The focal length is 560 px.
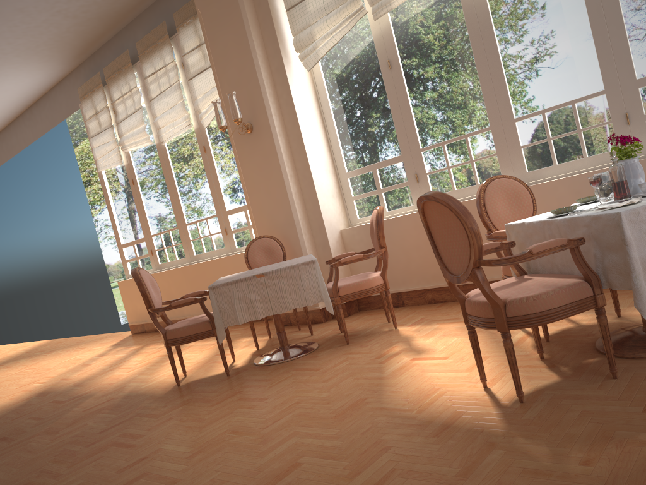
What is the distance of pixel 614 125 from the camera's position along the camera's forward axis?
3793 mm

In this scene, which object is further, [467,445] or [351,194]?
[351,194]

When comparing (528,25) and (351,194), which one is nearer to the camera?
(528,25)

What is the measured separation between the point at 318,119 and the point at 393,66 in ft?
2.98

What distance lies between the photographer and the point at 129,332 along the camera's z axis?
8597 mm

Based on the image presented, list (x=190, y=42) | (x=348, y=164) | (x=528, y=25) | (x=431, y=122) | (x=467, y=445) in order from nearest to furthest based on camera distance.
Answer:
(x=467, y=445) → (x=528, y=25) → (x=431, y=122) → (x=348, y=164) → (x=190, y=42)

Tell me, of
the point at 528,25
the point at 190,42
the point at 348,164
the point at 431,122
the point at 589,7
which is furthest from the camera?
the point at 190,42

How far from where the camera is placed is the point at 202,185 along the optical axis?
676 cm

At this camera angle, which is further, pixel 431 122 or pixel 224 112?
pixel 224 112

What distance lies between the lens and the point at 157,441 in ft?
9.77

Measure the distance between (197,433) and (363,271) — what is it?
2.62m

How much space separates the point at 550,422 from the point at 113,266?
1345cm

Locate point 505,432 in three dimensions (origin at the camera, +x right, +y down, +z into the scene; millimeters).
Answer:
(674, 675, 2065)

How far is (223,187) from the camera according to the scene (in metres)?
6.52

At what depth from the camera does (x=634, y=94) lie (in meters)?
3.68

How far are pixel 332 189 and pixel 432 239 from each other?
2863mm

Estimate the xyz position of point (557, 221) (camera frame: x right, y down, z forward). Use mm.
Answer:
(1029, -120, 2456)

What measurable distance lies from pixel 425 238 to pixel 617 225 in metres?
2.61

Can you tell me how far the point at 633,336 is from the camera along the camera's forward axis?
8.51ft

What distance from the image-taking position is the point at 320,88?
532 cm

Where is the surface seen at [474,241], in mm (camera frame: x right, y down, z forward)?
(594, -30, 2198)

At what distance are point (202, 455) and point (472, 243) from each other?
1574 mm

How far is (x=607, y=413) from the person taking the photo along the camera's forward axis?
2.01 m
